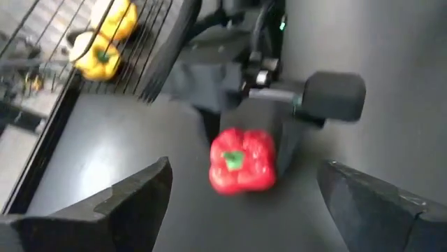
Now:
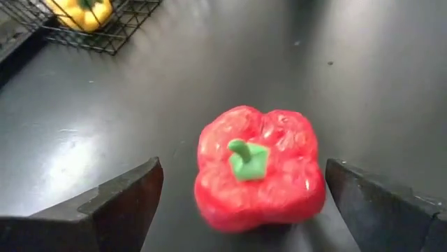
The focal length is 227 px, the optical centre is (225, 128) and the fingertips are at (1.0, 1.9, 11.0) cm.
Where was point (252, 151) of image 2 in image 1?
[237, 153]
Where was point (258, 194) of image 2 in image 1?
[239, 177]
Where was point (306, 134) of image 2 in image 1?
[266, 144]
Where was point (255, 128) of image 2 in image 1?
[238, 142]
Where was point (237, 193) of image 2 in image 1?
[229, 177]
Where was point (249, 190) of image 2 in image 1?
[235, 175]
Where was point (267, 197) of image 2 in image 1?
[244, 178]
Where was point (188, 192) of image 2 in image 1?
[204, 174]
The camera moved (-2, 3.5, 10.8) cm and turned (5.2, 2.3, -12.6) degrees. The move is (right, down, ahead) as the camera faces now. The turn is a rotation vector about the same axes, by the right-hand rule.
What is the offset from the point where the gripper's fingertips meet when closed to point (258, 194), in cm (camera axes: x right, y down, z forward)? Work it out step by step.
Match in image 1: (239, 177)
Lens distortion: small
Corrected for the turn = (239, 177) rotated by (-5.2, -2.3, 12.6) degrees = (217, 200)
Parallax in x = 217 - 258 = -41 px
Pixels from centre = 217 - 225 = -8 px
Depth = (focal length * move right - pixels from centre * move ahead) / parallax = (227 * (-2) - (-8) * 10.8) / (-41) = (-454 - (-86.4)) / (-41) = -367.6 / (-41) = 9.0 cm
Right of the camera = (x - centre x) * depth / focal length = (258 - 225) * 9.0 / 227 = 1.3 cm
Down from the camera = (y - centre y) * depth / focal length = (194 - 128) * 9.0 / 227 = 2.6 cm
From the fingertips = (right, down, depth) - fingertips = (1.3, 2.6, 9.0) - (1.0, 1.9, 11.0) = (0.3, 0.7, -2.0) cm
Between the fingers? yes
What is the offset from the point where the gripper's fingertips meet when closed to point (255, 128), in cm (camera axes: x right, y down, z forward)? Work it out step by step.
Match in image 1: (238, 142)
Lens distortion: small
Corrected for the turn = (238, 142) rotated by (-5.2, -2.3, 12.6) degrees = (223, 164)
Parallax in y = 164 - 128 = 36 px
Pixels from centre = 164 - 128 = 36 px
Depth = (focal length * move down - pixels from centre * move ahead) / parallax = (227 * 3.5 - 36 * 10.8) / 36 = (794.5 - 388.8) / 36 = 405.7 / 36 = 11.3 cm
Right of the camera = (x - centre x) * depth / focal length = (255 - 225) * 11.3 / 227 = 1.5 cm
Down from the camera = (y - centre y) * depth / focal length = (128 - 128) * 11.3 / 227 = 0.0 cm
From the fingertips = (right, down, depth) - fingertips = (1.5, 0.0, 11.3) - (1.0, 1.9, 11.0) = (0.5, -1.9, 0.3) cm
Between the fingers? maybe
